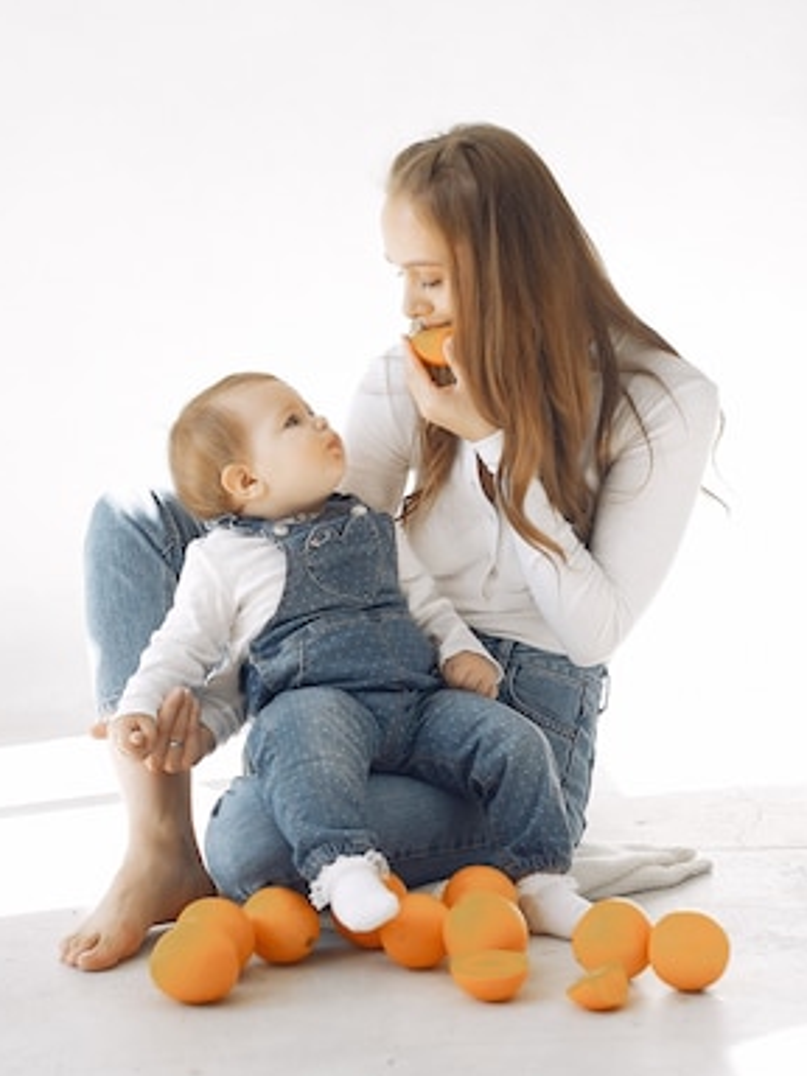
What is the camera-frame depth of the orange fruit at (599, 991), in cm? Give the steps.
Edge pixels: (567, 988), (631, 988)
True size parallel to the image plane ≈ 5.9 cm
Apparent size = 631 − 567 = 64 px
Focal length ≈ 2100 px
Distance = focal length × true size / apparent size = 2100 × 5.9 / 64 = 193.6 cm
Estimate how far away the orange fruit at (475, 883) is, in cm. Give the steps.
Edge pixels: (442, 893), (516, 888)
True size parallel to the image plane ≈ 7.9 cm
Apparent size = √((516 − 442)² + (893 − 888)²) = 74 px
Distance = focal length × true size / apparent size = 2100 × 7.9 / 74 = 224.2 cm
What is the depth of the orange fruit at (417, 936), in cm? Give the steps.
Edge pixels: (413, 893), (413, 970)
True size parallel to the image plane ≈ 7.9 cm
Apparent size = 970 − 893 = 77 px
Distance = focal length × true size / apparent size = 2100 × 7.9 / 77 = 215.5 cm
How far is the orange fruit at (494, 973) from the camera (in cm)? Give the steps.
Edge pixels: (450, 974), (529, 974)
True size parallel to the image plane ≈ 7.6 cm
Apparent size = 529 − 450 = 79 px
Distance = focal length × true size / apparent size = 2100 × 7.6 / 79 = 202.0 cm
